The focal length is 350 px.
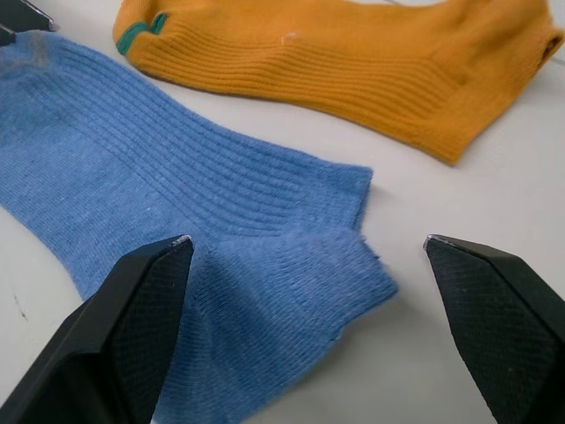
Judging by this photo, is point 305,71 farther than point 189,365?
Yes

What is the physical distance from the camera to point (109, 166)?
0.13 metres

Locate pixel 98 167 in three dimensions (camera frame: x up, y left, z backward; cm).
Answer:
(1.7, 7.2, -13.4)

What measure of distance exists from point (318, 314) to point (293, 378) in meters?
0.02

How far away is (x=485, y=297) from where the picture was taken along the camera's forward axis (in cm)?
7.3

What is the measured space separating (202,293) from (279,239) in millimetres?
28

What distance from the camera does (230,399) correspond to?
86 millimetres

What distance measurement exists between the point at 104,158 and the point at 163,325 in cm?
8.8

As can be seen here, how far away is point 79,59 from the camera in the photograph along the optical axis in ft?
0.53

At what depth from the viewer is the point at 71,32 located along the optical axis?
0.625ft

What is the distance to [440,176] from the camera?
126 millimetres

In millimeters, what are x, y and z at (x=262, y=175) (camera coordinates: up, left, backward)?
(13, 7, -122)

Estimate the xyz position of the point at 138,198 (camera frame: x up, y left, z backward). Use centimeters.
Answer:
(0.5, 5.2, -12.4)

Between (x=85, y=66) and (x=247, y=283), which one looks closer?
(x=247, y=283)

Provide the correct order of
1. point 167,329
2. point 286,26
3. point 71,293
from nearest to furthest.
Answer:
1. point 167,329
2. point 71,293
3. point 286,26

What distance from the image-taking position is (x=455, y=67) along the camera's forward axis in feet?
0.48

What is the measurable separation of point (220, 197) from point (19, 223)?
0.241ft

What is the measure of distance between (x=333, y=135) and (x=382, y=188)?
32mm

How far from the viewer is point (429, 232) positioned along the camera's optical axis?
0.11 metres

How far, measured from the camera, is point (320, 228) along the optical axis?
0.350ft

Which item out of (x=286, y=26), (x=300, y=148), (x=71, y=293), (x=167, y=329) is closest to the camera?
(x=167, y=329)

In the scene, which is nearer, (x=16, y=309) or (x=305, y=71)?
(x=16, y=309)

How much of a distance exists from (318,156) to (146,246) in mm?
75
